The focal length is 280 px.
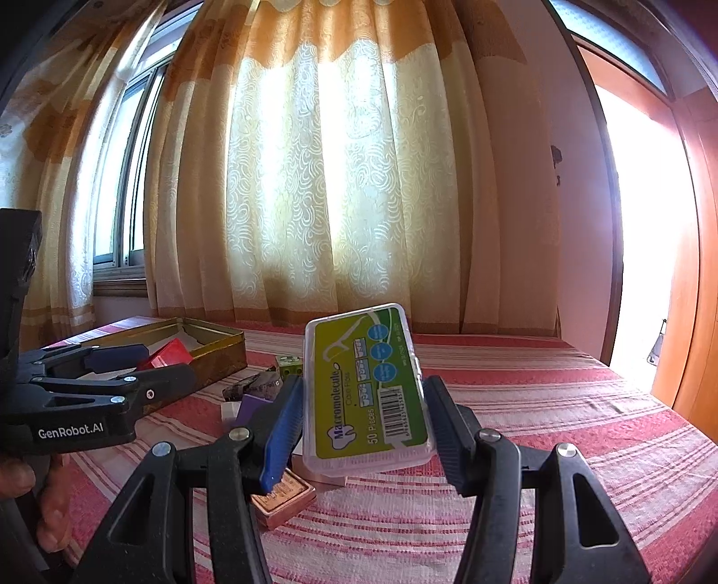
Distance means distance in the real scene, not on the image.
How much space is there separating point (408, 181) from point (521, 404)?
477 mm

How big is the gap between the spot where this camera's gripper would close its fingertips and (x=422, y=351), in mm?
358

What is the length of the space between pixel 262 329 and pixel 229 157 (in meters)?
0.401

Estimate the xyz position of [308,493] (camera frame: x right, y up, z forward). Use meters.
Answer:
(-0.034, -0.118, 0.147)

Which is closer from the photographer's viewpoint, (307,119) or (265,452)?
(265,452)

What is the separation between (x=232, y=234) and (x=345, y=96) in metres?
0.402

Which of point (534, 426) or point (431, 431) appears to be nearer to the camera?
point (431, 431)

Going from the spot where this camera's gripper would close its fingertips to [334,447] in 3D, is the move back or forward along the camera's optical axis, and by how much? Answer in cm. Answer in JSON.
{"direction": "back", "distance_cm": 3.7}

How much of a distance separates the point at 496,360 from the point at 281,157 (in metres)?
0.599

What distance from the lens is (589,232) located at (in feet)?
1.721

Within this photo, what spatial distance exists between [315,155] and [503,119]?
0.416m

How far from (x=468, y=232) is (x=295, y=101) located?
47.6 centimetres

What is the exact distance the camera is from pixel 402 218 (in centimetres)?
52.5

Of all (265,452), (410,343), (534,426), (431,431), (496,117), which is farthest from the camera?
(496,117)

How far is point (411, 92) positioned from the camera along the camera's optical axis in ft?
1.560

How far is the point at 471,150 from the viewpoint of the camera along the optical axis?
0.453m

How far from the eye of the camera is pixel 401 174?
20.95 inches

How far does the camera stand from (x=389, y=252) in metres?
0.533

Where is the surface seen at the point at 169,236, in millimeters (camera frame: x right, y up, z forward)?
(-495, 187, 563)

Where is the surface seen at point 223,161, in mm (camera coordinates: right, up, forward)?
(-326, 348, 522)

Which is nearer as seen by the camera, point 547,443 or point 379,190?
point 547,443

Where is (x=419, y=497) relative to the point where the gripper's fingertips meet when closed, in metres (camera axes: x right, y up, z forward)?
(0.039, -0.096, 0.029)

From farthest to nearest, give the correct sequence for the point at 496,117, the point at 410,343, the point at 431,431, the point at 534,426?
the point at 496,117 > the point at 534,426 > the point at 410,343 > the point at 431,431

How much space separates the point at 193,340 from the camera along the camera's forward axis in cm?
43.2

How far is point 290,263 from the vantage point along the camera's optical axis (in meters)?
0.575

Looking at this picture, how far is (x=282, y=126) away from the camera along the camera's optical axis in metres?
0.509

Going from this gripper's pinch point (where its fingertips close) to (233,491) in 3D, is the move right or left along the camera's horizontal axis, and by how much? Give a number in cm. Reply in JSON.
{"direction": "left", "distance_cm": 3.2}
